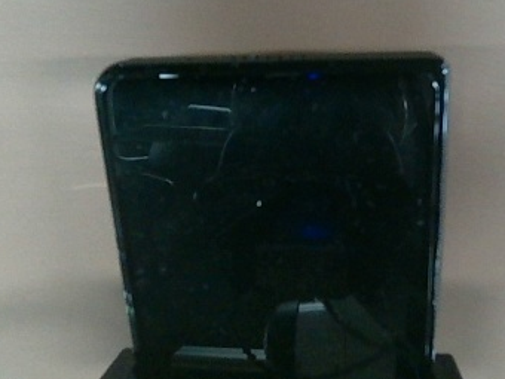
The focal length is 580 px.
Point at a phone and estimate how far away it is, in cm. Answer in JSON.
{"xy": [275, 179], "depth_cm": 11.6}
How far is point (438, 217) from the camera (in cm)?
11.9
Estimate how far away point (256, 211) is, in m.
0.118
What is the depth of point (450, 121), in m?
0.151
